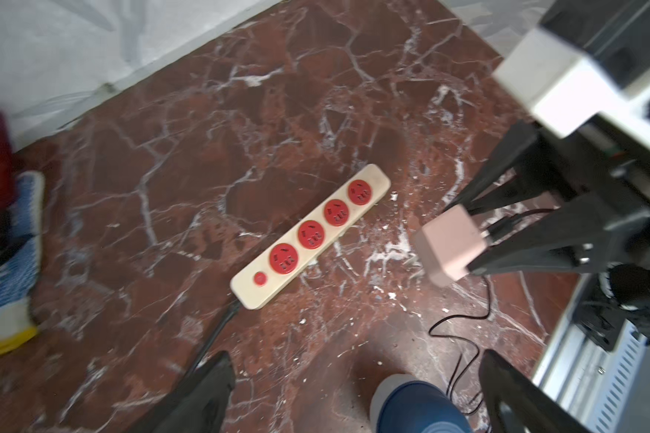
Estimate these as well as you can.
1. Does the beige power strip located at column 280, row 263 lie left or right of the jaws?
I'd say left.
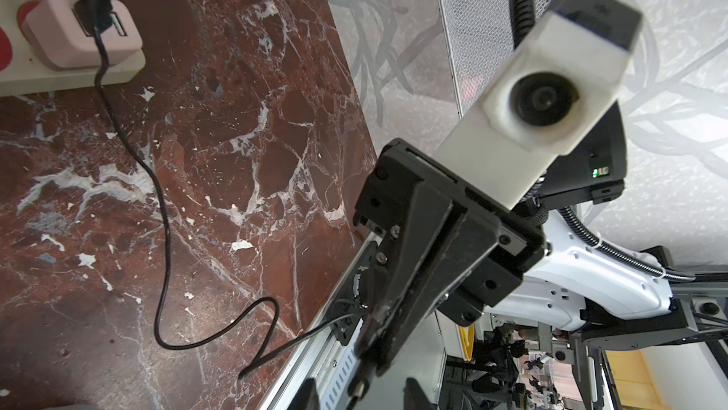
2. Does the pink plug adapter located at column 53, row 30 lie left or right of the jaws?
I'd say left.
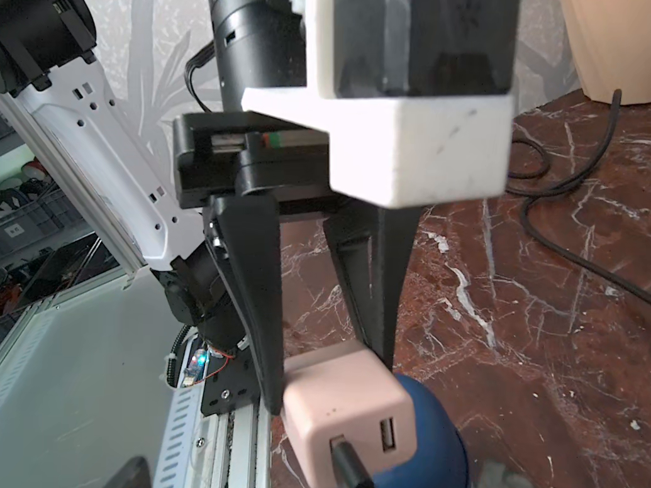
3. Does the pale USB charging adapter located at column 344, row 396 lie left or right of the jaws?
I'd say right.
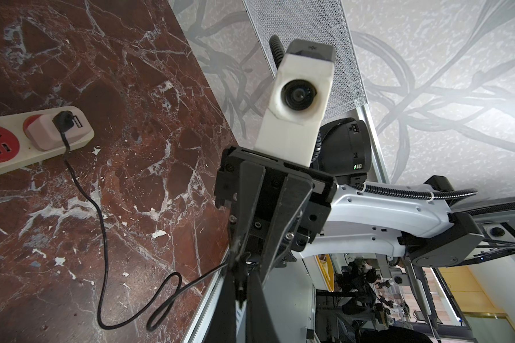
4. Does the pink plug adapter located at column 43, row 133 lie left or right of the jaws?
I'd say left.
